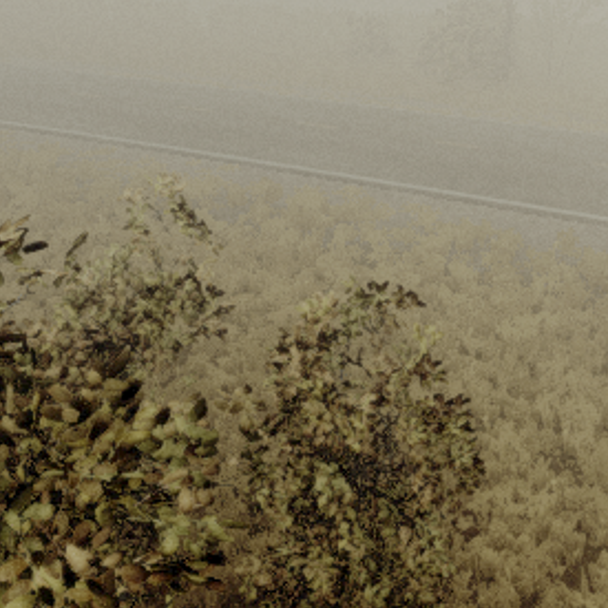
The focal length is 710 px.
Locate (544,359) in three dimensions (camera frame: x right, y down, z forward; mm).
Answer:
(3959, 899, 11335)

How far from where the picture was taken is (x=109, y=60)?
3452cm

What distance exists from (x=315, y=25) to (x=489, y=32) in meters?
15.6

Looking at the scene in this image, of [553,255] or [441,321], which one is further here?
[553,255]

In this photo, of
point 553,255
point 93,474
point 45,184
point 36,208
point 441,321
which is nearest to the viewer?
point 93,474

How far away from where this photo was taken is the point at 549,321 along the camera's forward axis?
11793 mm

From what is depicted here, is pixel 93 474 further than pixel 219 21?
No

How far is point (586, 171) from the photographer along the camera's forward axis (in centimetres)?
1830

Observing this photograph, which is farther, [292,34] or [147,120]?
[292,34]

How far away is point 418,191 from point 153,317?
12.1 m

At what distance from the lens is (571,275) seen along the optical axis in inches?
527

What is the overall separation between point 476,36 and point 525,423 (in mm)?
22055

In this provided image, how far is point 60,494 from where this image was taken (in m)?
3.38

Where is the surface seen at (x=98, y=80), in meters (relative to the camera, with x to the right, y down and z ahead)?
(-8.33, -9.44, 30.62)

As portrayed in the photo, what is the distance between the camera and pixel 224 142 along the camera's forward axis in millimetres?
22273

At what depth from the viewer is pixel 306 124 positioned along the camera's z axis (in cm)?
2345

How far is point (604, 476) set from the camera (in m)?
9.07

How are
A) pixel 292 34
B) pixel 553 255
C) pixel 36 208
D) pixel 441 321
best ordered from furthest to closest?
1. pixel 292 34
2. pixel 36 208
3. pixel 553 255
4. pixel 441 321

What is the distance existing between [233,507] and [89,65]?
30.5m

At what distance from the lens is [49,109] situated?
26.5 meters

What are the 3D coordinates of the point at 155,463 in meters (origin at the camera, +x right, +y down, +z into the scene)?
(-0.61, 0.67, 3.44)
